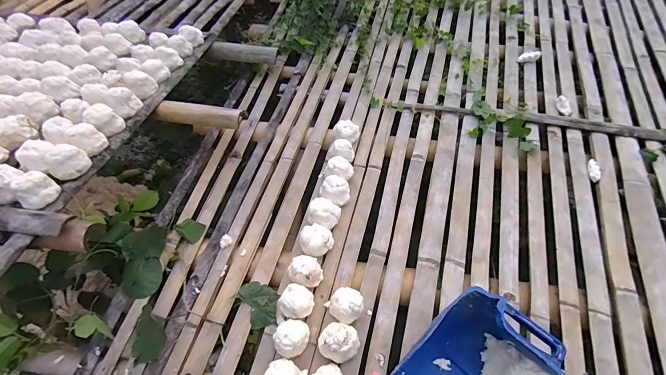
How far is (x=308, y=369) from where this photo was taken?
647 mm

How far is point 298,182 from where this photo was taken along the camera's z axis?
2.985 feet

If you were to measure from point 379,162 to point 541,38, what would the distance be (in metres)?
0.79

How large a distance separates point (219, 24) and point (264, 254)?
87.7 cm

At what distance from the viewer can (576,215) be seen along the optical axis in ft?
2.61

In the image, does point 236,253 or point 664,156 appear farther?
point 664,156

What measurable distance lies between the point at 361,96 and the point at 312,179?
0.36 meters

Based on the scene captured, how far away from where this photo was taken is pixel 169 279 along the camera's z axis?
0.76 m

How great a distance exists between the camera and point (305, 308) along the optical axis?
0.67 m

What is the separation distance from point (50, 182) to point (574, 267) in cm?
109.4

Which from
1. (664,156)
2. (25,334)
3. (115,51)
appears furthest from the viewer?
(115,51)

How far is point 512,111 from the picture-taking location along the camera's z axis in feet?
3.22

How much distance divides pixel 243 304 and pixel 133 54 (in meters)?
0.78

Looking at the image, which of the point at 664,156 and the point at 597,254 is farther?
the point at 664,156

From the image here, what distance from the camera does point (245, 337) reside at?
683mm

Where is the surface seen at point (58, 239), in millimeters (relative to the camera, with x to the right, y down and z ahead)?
(-495, 94, 606)

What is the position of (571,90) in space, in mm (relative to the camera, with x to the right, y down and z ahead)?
(743, -303, 1038)

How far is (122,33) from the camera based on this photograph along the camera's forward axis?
41.00 inches

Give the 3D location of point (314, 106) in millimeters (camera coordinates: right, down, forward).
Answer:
(-58, -260, 1076)

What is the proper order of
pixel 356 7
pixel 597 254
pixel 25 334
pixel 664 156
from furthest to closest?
1. pixel 356 7
2. pixel 664 156
3. pixel 597 254
4. pixel 25 334

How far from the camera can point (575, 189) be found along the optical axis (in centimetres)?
84.1

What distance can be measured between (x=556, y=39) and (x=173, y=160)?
5.656 feet
